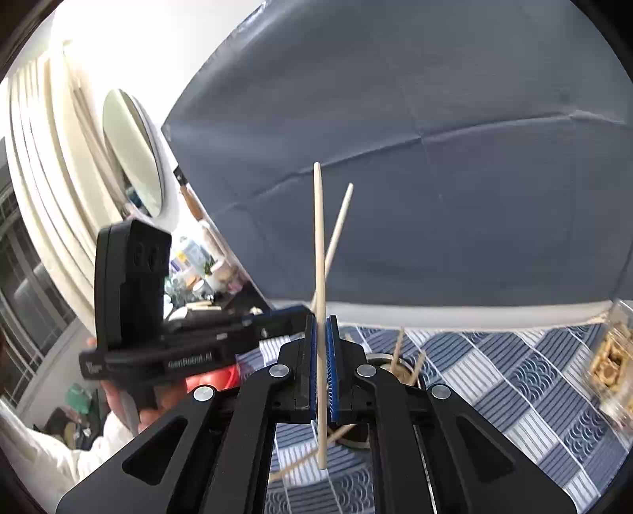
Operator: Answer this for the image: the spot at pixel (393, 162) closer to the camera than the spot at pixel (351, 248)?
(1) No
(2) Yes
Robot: (2)
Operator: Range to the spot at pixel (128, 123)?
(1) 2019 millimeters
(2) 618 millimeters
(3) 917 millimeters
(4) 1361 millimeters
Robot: (2)
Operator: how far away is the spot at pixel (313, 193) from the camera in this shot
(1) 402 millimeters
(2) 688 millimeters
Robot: (1)
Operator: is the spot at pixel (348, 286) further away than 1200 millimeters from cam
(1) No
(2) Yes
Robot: (1)
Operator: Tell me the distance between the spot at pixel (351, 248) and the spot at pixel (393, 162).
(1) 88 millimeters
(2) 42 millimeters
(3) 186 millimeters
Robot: (3)
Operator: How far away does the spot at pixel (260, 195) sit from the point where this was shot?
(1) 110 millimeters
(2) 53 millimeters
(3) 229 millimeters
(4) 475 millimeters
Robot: (4)
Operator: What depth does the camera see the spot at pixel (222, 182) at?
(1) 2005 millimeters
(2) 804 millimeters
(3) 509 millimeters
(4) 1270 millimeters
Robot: (3)
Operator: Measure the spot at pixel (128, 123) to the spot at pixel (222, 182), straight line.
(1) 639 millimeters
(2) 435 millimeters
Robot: (1)
